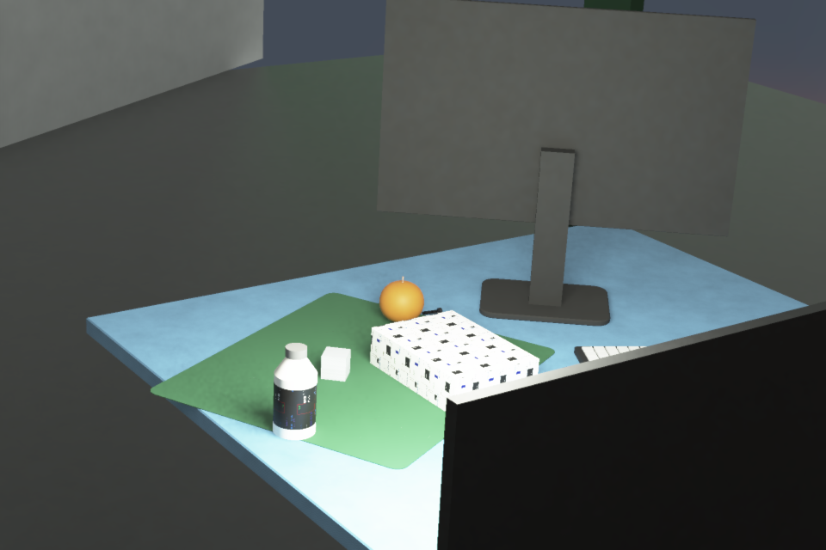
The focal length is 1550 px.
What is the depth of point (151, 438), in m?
3.657
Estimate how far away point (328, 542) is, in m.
3.250
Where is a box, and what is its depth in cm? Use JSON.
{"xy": [446, 356], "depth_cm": 227.2}
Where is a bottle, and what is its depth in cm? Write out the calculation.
Location: (294, 394)
Opposite edges: (293, 439), (296, 343)
Apparent span = √((296 − 293)² + (439 − 343)²) = 96 px
Real span ≈ 13.4 cm
Distance from the camera = focal length × real span ÷ apparent span = 1550 × 13.4 ÷ 96 = 216.4 cm
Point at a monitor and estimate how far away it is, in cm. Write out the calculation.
Location: (561, 129)
Opposite edges: (380, 153), (735, 176)
Apparent span = √((735 − 380)² + (176 − 153)²) = 356 px
Real span ≈ 59.0 cm
Distance from the camera = focal length × real span ÷ apparent span = 1550 × 59.0 ÷ 356 = 256.9 cm
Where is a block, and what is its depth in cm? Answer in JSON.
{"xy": [335, 363], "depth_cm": 230.7}
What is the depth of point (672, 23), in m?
2.472
